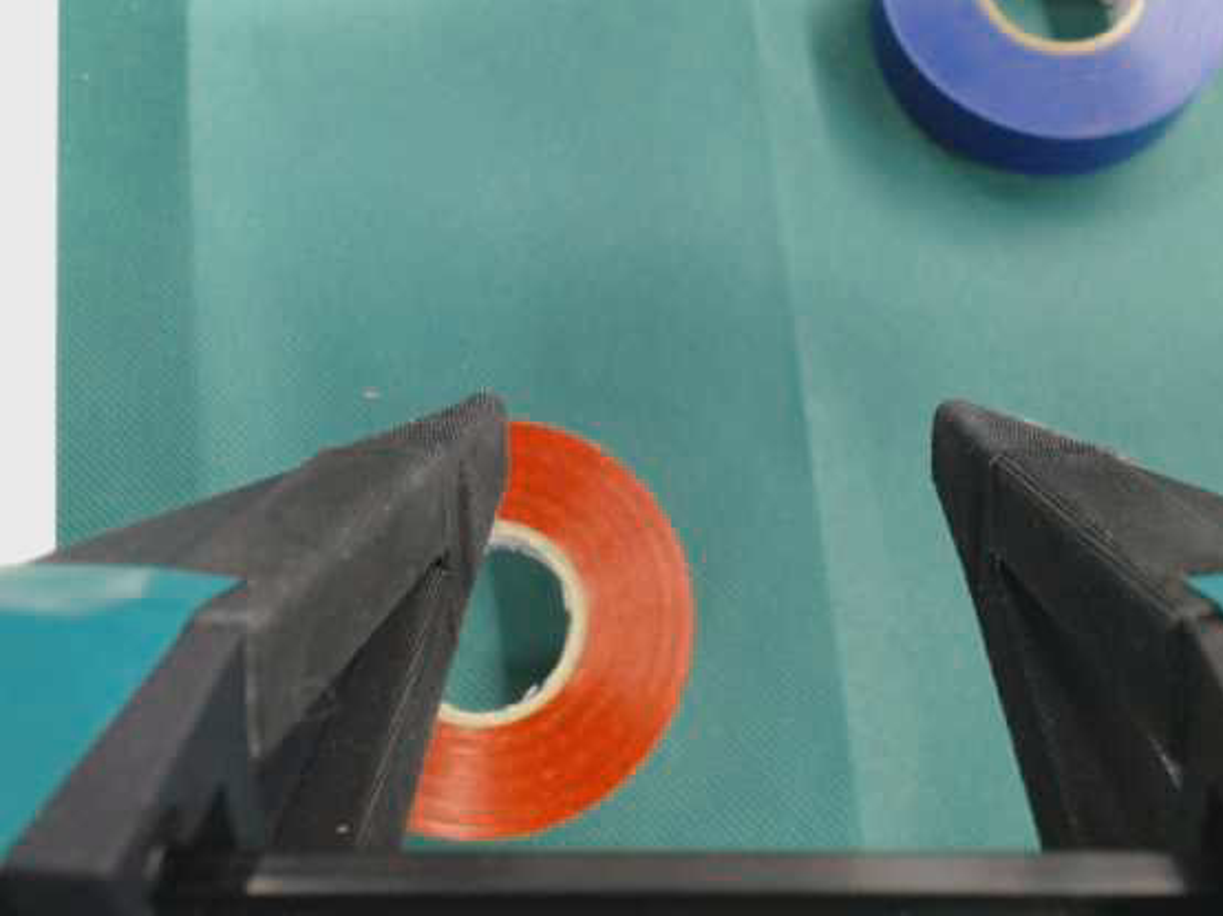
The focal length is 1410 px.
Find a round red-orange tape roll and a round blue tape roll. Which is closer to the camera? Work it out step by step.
Round red-orange tape roll: at (513, 771), depth ≈ 24.3 cm
Round blue tape roll: at (1018, 100), depth ≈ 28.7 cm
Depths: 24.3 < 28.7
Answer: round red-orange tape roll
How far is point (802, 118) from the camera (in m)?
0.30
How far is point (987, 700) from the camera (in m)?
0.27
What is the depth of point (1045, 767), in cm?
12.7
